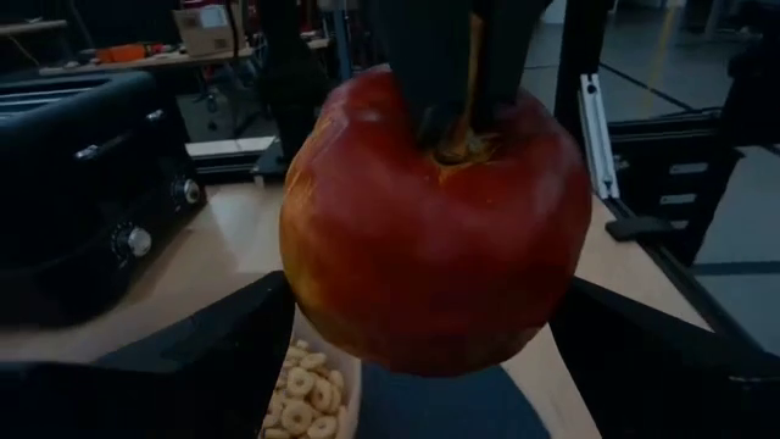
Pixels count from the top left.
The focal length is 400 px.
The red apple at pixel (435, 220) is located 45 millimetres from the end effector's fingertips.
